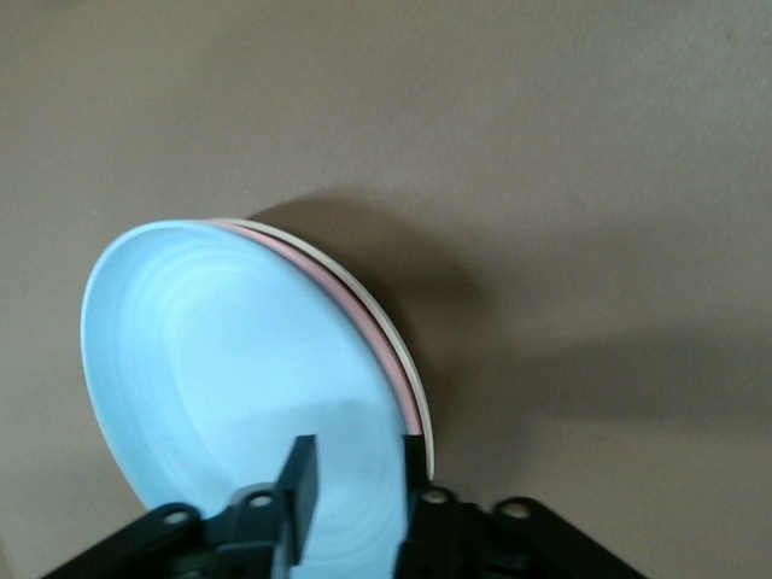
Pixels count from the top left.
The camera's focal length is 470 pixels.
The blue plate located at (230, 375) sideways from the fingers: how far, in centimeters? Digits only. Positive means right. Answer: -6.5
If I'm looking through this camera, how far away is the pink plate located at (363, 319), in centimeters? Digits only. Answer: 17.4
How far must the jaws travel forward to reach the level of the blue plate located at (230, 375), in centimeters? Digits only. Answer: 6.5
